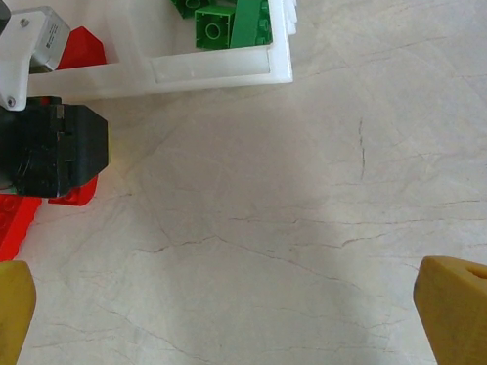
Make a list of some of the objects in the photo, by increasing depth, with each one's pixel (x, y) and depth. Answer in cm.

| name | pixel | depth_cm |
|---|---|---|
| green toy block | [213, 23] | 31.0 |
| red toy block | [82, 49] | 34.2 |

